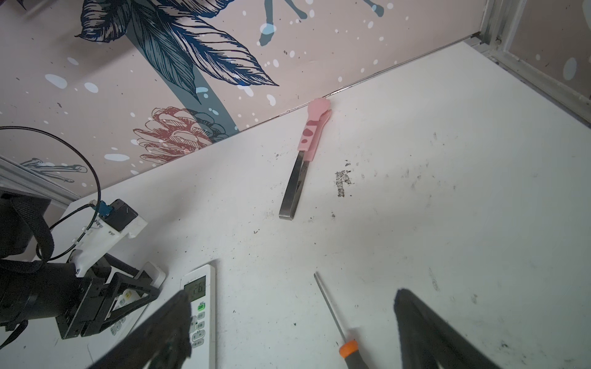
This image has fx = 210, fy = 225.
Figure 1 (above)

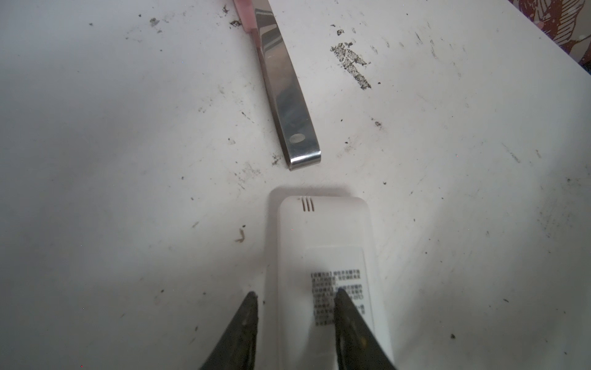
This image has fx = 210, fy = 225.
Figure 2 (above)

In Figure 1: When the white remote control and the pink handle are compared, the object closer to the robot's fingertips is the white remote control.
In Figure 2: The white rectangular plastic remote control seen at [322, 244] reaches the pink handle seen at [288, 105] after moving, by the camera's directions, 1 inch to the left, 3 inches up and 1 inch forward.
